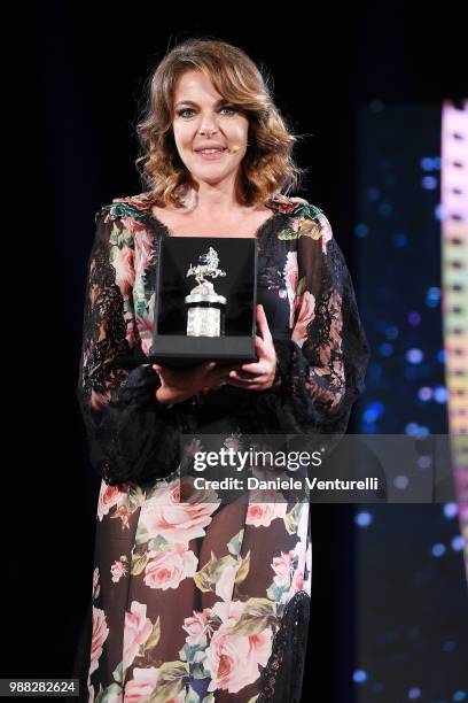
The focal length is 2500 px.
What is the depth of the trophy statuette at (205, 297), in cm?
386.8
